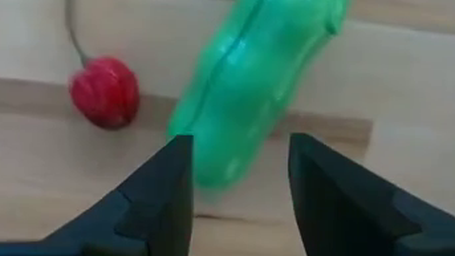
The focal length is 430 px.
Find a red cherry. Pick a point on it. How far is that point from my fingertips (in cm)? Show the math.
Where the fingertips would meet: pixel (245, 154), depth ≈ 10.9 cm
Red cherry: pixel (105, 84), depth ≈ 13.9 cm
Forward = object depth − fingertip depth = 13.9 − 10.9 = 3.0 cm
Right of the fingertips ≈ -4.2 cm
Down from the fingertips ≈ -1.7 cm
Total distance = √(forward² + right² + down²) = √(3.0² + (-4.2)² + (-1.7)²) = 5.4 cm
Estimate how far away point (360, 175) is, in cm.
8.1
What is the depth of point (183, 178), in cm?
8.2
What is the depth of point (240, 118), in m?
0.132
